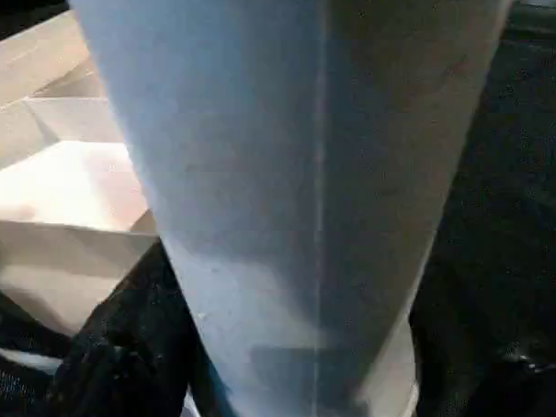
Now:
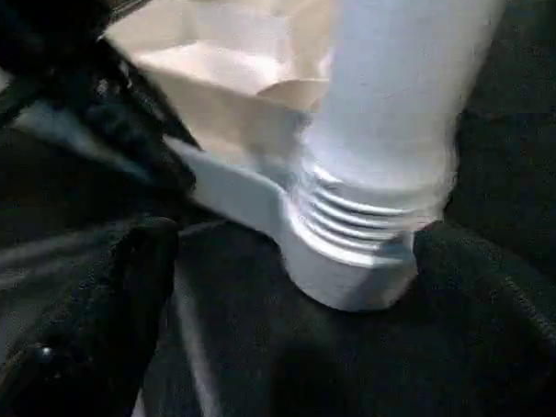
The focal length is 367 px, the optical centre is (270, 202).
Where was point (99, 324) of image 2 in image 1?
on the gripper
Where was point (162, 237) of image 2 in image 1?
on the gripper
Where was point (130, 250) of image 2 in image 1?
on the gripper
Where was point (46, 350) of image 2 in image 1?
on the gripper
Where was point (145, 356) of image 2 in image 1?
on the gripper
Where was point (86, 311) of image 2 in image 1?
on the gripper
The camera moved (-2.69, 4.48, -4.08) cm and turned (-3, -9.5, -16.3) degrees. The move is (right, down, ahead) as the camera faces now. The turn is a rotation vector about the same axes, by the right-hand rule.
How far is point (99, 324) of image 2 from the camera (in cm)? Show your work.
Same point in image 1: it moves with the camera, so can't triangulate
Depth by eye ≈ 6.3 cm
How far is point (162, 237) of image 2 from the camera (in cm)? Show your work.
Same point in image 1: it moves with the camera, so can't triangulate
Depth by eye ≈ 8.9 cm
